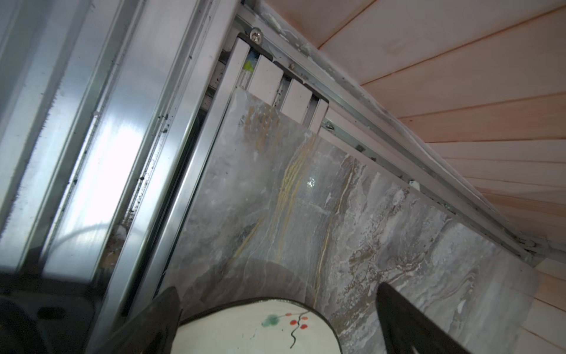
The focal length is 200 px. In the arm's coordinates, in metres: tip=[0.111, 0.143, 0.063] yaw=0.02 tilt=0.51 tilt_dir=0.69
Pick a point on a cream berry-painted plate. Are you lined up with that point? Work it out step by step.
Cream berry-painted plate: at (270, 326)
Going straight down, the gripper lands at: (247, 242)
Error right in the image: about 0.012 m
Error up in the image: about -0.057 m
Image right, in the arm's axes = (cos(yaw), sin(yaw)) = (cos(0.02), sin(0.02)) = (1.000, 0.020)
Image up, in the arm's axes = (-sin(yaw), cos(yaw)) = (-0.020, 1.000)
Move = error right * image right + error up * image up = 0.012 * (1.000, 0.020) + (-0.057) * (-0.020, 1.000) = (0.013, -0.057) m
Goal = tip + move = (0.111, 0.143) + (0.013, -0.057) = (0.124, 0.086) m
Distance to move = sqrt(0.013^2 + (-0.057)^2) = 0.058 m
Lined up (within 0.02 m)? 0.058 >= 0.02, so no
